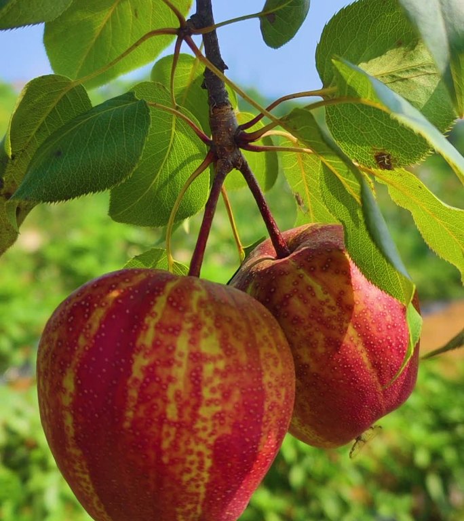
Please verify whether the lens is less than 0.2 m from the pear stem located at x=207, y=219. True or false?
false
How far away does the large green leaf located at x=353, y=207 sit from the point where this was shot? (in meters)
Around 0.361 m.
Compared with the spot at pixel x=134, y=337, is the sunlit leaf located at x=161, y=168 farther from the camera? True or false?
true
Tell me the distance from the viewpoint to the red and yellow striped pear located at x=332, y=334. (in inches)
I'd estimate 14.7 in.
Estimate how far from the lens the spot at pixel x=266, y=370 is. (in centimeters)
I'd estimate 34.4 cm.
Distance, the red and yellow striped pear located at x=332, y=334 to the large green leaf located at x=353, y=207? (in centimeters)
Somewhere around 4.5 cm.
